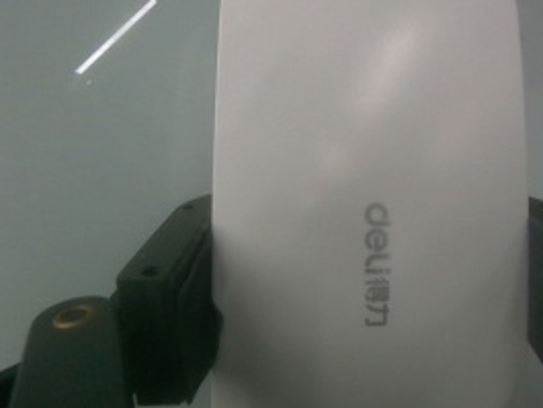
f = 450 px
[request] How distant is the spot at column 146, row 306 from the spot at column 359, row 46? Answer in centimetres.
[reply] approximately 5.9cm
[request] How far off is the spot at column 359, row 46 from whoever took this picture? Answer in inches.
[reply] approximately 3.3in
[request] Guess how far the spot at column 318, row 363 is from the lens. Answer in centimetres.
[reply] approximately 8.0cm
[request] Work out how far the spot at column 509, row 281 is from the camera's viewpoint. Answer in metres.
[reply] approximately 0.078m
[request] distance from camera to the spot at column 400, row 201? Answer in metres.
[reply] approximately 0.078m
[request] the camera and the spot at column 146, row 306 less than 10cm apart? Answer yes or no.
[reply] yes
